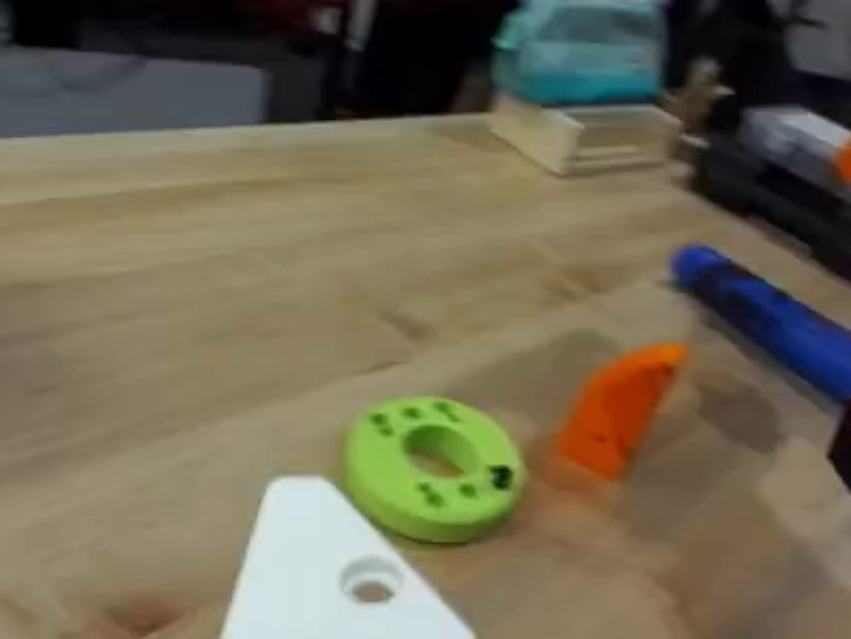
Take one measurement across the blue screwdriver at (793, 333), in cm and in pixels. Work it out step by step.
Physical size ≈ 4.4 cm
Edge pixels: (778, 360), (809, 309)
Apparent size = sqrt((809 - 778)^2 + (360 - 309)^2) = 60 px
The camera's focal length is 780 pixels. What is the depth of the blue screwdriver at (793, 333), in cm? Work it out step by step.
Distance from the camera = focal length * physical size / apparent size = 780 * 4.4 / 60 = 57.2 cm
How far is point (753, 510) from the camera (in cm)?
45.4
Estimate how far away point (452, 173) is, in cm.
71.8
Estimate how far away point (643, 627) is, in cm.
36.5
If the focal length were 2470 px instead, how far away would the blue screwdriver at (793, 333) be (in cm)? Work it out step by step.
Distance from the camera = focal length * physical size / apparent size = 2470 * 4.4 / 60 = 181.1 cm
